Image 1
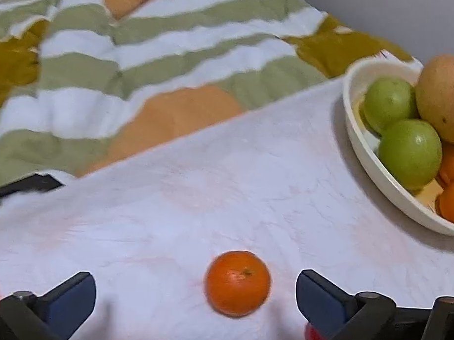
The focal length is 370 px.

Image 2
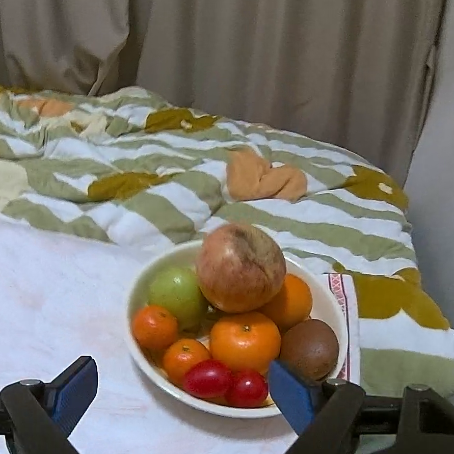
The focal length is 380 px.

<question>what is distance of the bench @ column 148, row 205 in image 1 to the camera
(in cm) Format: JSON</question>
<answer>{"estimate_cm": 23.3}</answer>
